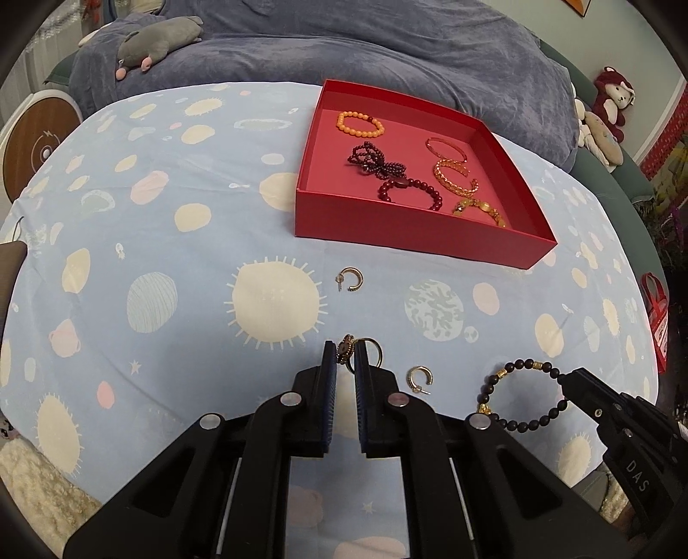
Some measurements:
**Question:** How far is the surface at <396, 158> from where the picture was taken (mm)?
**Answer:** 281 millimetres.

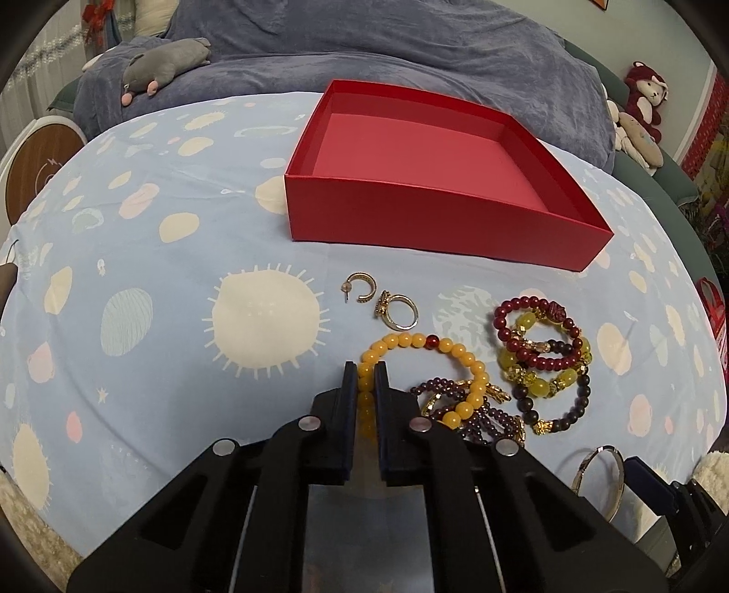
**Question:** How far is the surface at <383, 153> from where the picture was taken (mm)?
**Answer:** 247 millimetres.

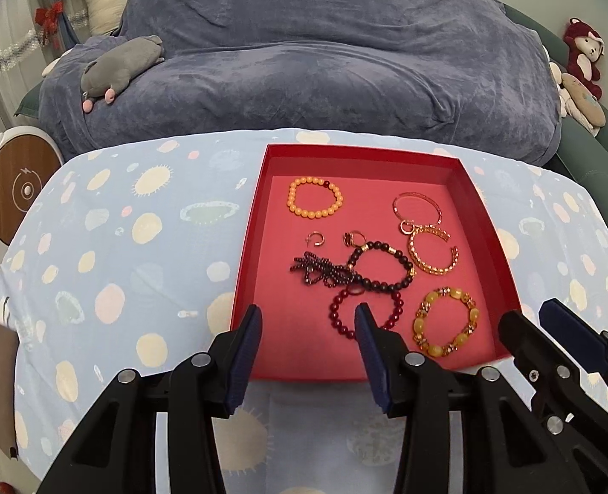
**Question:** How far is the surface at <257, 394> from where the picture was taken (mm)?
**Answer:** 185 millimetres.

